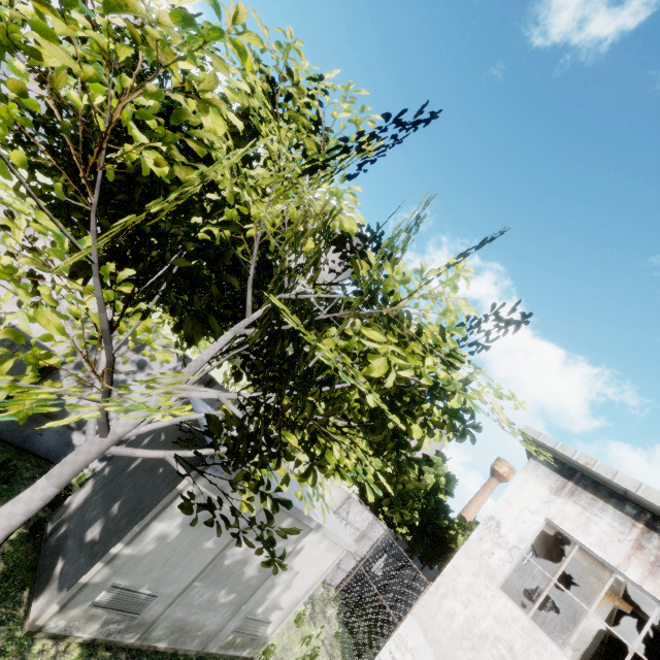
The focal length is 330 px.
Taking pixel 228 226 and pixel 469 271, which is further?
pixel 469 271

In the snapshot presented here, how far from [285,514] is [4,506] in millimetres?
4543

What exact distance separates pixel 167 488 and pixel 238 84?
5.55 m

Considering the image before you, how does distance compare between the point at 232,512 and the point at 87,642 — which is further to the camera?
the point at 87,642

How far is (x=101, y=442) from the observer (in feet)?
12.4

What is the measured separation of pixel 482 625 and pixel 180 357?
37.2 ft

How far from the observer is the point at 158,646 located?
610 cm

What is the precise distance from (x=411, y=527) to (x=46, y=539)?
662 inches

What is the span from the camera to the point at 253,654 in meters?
7.79

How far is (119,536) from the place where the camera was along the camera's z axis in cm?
507

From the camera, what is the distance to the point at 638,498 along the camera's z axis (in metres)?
9.45

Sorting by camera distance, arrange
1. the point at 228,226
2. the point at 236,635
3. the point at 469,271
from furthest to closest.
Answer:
the point at 236,635 → the point at 469,271 → the point at 228,226

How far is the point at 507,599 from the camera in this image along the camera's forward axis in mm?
9602

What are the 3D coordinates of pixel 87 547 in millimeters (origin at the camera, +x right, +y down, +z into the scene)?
(-3858, 3448, 5242)

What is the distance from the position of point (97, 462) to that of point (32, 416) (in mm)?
1877

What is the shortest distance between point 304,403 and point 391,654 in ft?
39.3

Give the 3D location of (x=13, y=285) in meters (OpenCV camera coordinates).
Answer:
(-1.84, -0.26, 1.92)

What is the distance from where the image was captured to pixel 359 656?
40.1 feet

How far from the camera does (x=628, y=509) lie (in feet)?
31.8

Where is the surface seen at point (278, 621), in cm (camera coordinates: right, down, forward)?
(-122, 698, 791)

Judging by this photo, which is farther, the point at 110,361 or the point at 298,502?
the point at 298,502

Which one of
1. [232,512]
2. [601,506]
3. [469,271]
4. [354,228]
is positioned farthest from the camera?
[601,506]

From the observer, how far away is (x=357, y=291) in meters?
4.31
